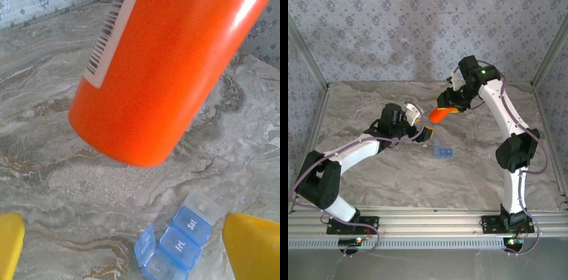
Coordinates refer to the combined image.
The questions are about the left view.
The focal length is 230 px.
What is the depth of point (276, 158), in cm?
35.9
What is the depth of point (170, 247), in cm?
23.1
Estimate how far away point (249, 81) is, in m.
0.474
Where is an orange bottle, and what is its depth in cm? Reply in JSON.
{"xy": [158, 81], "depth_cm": 8.1}
